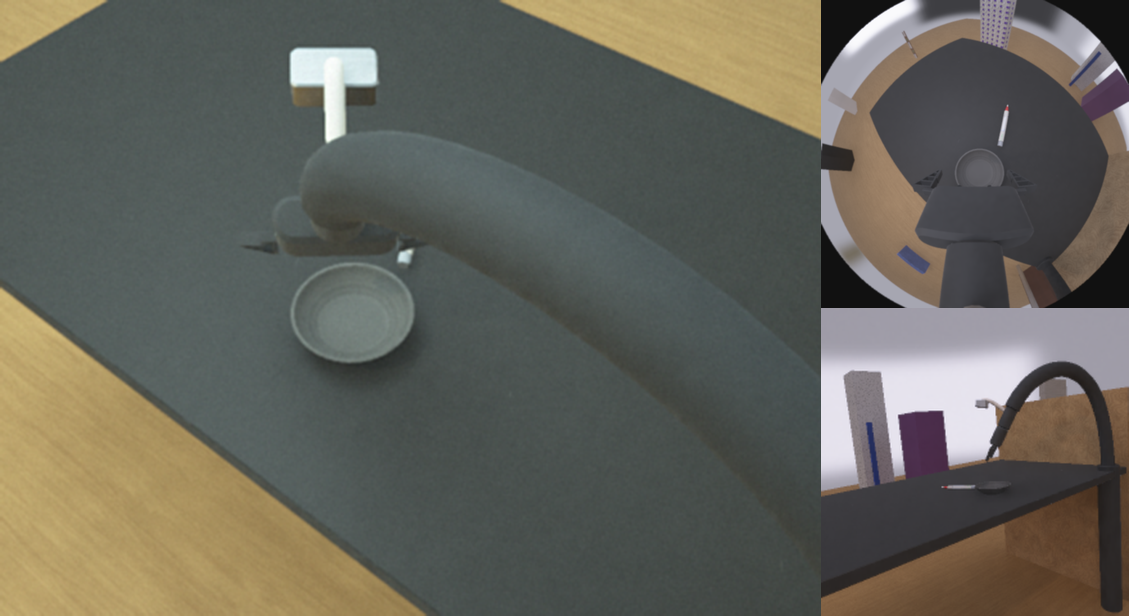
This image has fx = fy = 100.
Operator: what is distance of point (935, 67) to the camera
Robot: 35.2 cm.
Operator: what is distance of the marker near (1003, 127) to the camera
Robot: 28.6 cm.
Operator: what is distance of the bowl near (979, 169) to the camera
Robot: 28.3 cm.
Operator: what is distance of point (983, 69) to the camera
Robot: 33.8 cm.
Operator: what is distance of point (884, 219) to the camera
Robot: 85.7 cm.
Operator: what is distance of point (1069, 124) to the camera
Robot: 29.7 cm.
